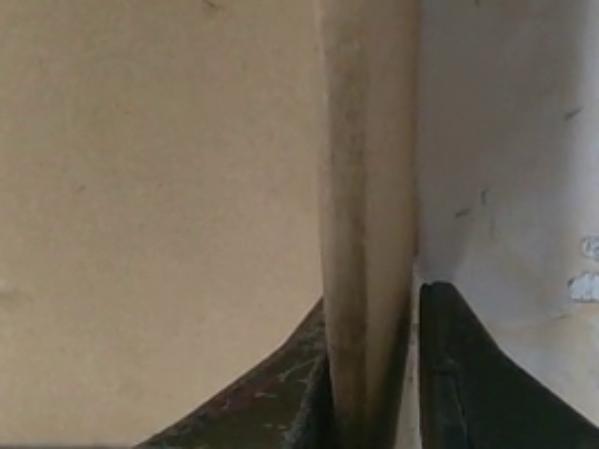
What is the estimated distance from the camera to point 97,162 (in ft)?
0.54

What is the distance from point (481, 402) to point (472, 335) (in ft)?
0.08

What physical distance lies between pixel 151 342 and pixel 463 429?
0.337ft

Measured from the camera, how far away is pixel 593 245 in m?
0.14

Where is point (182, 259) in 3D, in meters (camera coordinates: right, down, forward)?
(-0.021, 0.006, 0.168)

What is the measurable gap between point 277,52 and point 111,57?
3.0 centimetres

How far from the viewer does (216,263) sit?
0.546 ft

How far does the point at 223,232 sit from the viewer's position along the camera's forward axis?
0.16 meters

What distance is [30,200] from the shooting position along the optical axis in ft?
0.57

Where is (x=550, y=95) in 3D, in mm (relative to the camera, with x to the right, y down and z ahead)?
(40, -20, 134)

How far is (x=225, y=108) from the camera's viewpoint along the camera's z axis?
0.15 metres

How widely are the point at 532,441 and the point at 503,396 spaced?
12 mm

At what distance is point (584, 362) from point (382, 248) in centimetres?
5.4

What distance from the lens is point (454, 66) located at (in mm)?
137

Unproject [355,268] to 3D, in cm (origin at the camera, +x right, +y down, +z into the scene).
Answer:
(0.7, 0.5, 10.8)

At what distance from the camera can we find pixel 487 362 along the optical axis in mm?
105

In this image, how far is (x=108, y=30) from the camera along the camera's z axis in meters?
0.15

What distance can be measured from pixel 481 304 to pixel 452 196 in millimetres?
21
